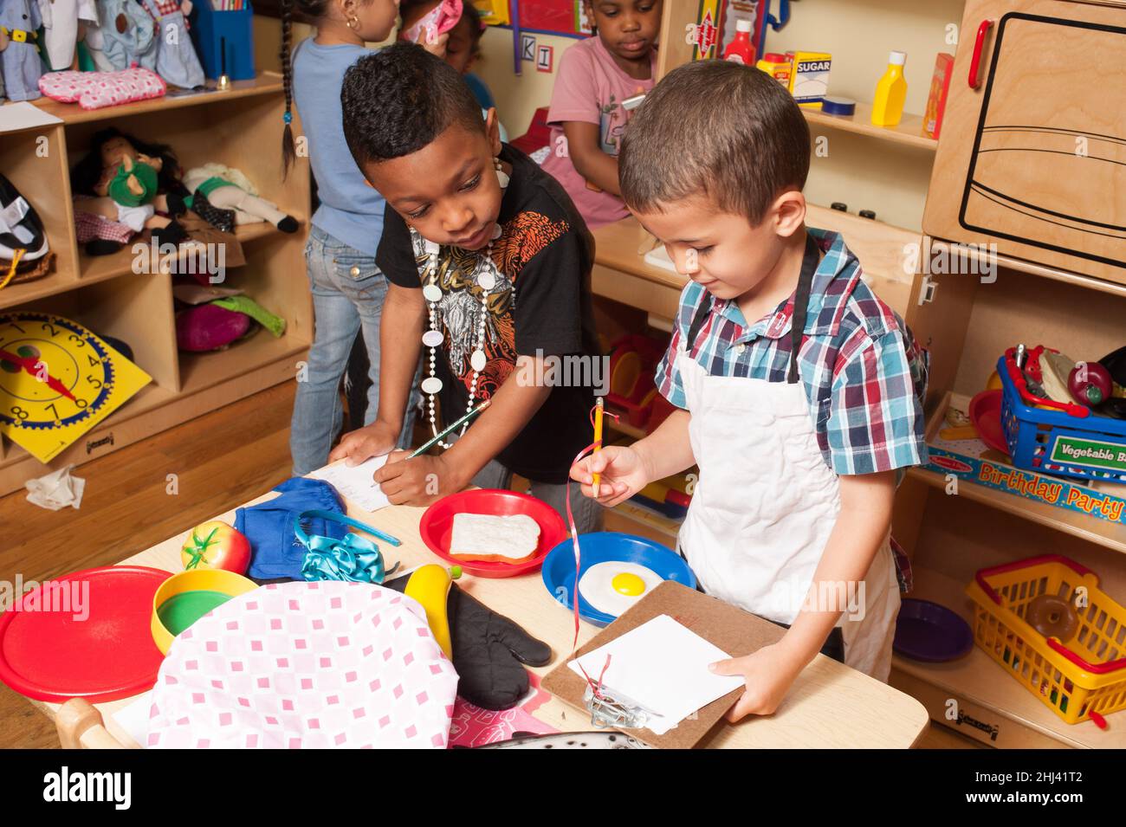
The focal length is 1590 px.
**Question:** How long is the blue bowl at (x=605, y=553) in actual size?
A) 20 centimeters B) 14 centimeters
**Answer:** B

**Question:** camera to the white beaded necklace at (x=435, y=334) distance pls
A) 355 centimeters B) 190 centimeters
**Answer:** B

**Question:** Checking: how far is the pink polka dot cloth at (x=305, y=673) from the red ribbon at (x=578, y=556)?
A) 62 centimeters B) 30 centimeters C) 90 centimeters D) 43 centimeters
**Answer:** B

